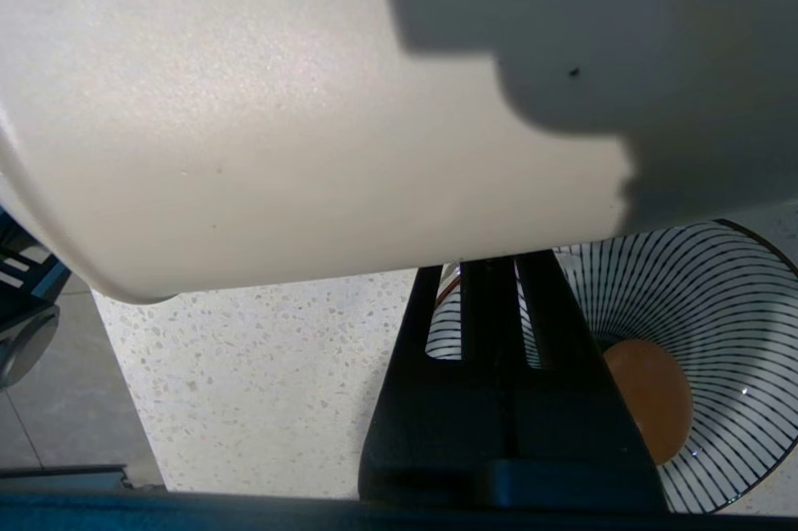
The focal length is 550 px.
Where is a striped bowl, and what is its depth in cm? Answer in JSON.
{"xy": [692, 287], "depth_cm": 23.9}
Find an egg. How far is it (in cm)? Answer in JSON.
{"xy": [650, 379], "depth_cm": 22.8}
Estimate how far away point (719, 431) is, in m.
0.264
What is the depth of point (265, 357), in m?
0.265
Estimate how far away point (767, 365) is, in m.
0.249
